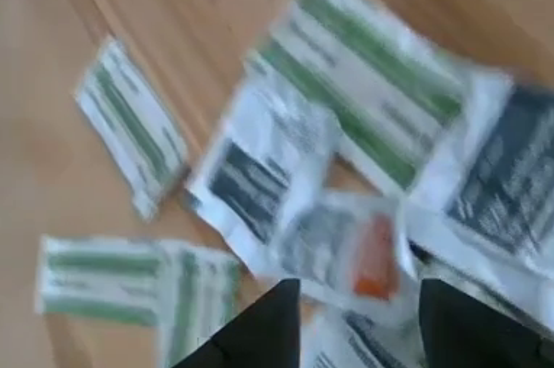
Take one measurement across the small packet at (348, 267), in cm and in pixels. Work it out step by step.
Real span: about 3.3 cm
Edge pixels: (334, 305), (375, 198)
Span in the image = sqrt((375 - 334)^2 + (305 - 198)^2) = 115 px
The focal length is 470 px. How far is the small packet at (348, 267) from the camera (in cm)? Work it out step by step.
Depth = focal length * real span / span in the image = 470 * 3.3 / 115 = 13.5 cm
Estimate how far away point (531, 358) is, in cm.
6.6
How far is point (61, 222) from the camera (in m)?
0.220
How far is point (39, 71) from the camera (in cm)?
24.4
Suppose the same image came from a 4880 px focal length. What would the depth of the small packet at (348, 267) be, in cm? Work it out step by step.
Depth = focal length * real span / span in the image = 4880 * 3.3 / 115 = 140.0 cm
